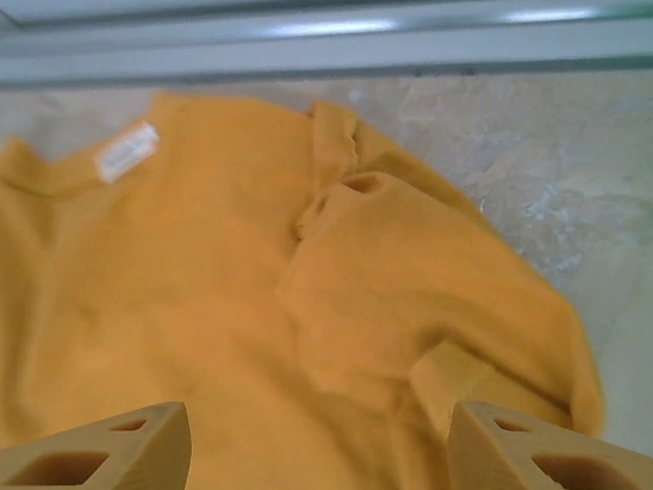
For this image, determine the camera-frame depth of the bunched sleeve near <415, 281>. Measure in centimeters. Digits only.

18.3

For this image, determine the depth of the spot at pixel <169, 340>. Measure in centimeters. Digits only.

24.5

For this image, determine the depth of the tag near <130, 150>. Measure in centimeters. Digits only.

28.0

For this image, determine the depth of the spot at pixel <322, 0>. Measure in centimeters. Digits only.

32.6

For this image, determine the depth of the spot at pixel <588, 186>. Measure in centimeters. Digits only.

22.0

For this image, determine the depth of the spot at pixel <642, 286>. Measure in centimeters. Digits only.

20.5

